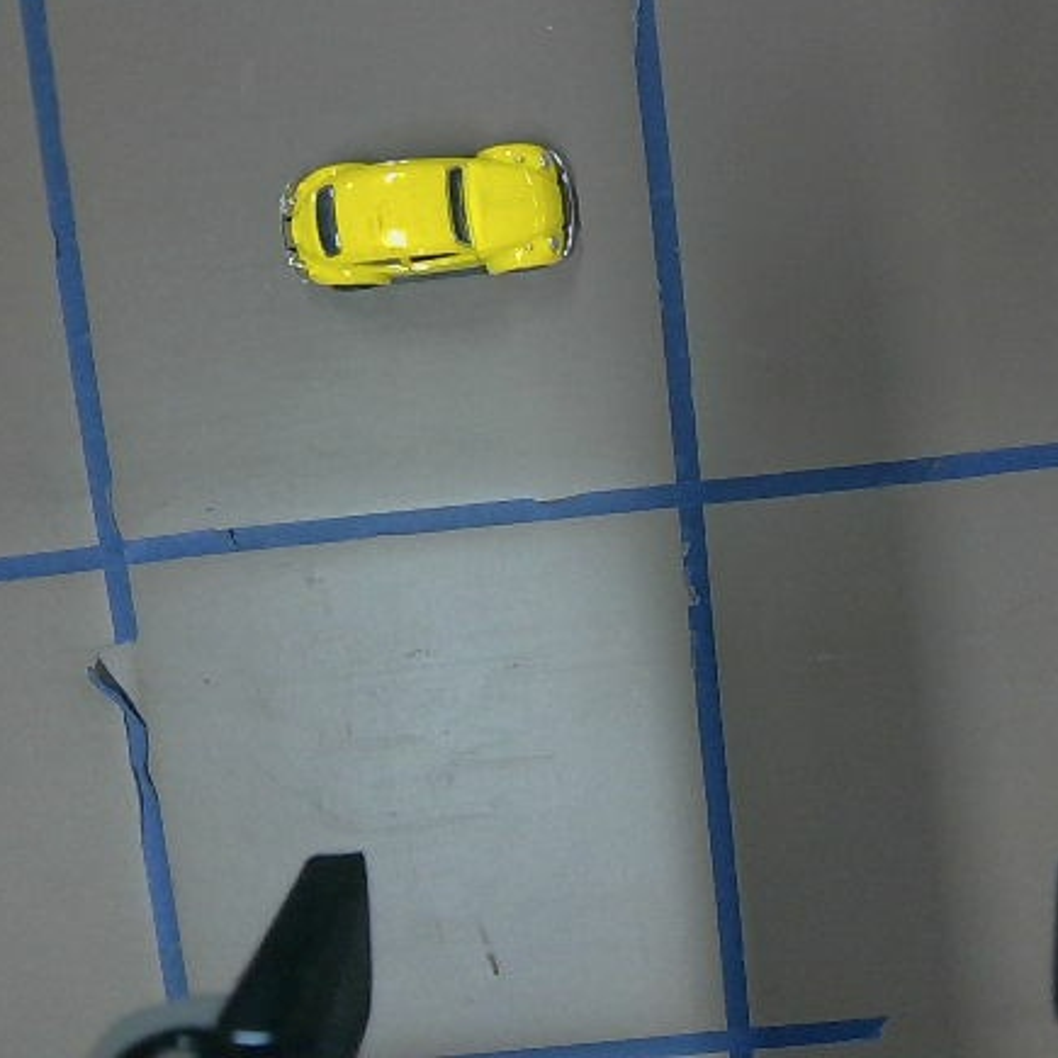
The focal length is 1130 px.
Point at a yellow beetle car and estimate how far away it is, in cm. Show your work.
Location: (363, 224)
Edges: (282, 233), (575, 200)
Apparent size = √((575 - 282)² + (233 - 200)²) = 295 px
Real size ≈ 11.5 cm
Depth = focal length · real size / apparent size = 1130 · 11.5 / 295 = 44.1 cm
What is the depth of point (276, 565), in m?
0.469
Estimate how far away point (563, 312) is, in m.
0.458
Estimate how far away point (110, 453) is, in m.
0.465
